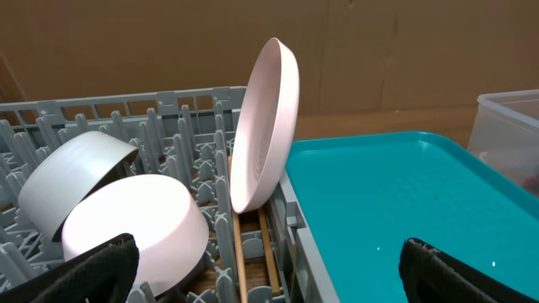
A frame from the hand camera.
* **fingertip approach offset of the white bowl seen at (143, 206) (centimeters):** 11
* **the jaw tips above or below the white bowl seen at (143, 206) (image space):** below
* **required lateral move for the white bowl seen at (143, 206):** left
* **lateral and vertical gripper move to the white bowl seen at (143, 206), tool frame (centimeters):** 10 left / 7 down
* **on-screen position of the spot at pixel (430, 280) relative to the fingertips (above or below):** below
